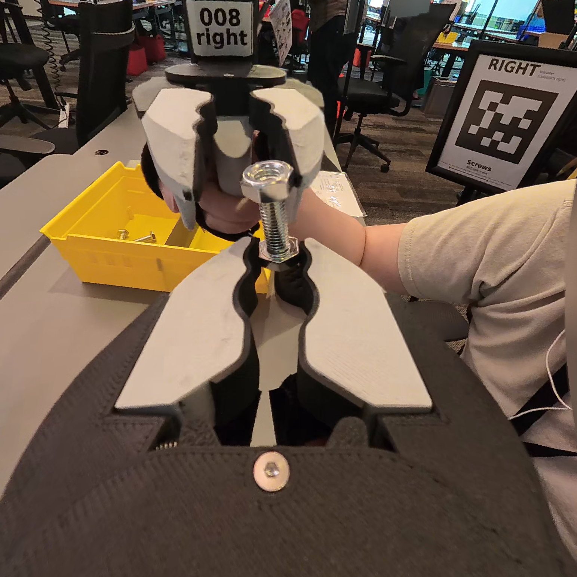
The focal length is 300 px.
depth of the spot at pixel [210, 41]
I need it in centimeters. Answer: 17.5 centimeters.
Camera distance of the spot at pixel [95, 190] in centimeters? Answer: 45.2 centimeters.
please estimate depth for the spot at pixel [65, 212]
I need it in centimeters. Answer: 39.3 centimeters.
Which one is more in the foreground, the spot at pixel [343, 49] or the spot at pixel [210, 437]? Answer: The spot at pixel [210, 437].
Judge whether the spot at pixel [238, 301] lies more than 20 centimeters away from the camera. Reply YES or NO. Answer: NO.
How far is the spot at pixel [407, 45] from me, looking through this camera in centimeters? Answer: 194.7 centimeters.
